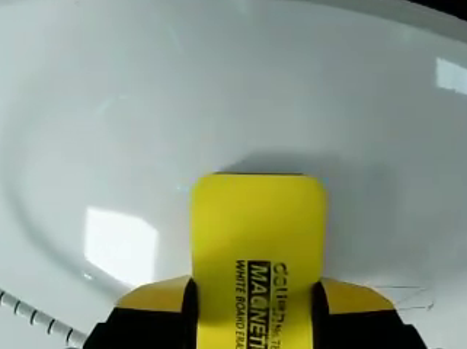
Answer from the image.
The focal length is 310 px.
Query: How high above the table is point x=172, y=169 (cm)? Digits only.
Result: 0.0
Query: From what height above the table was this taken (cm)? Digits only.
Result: 13.7
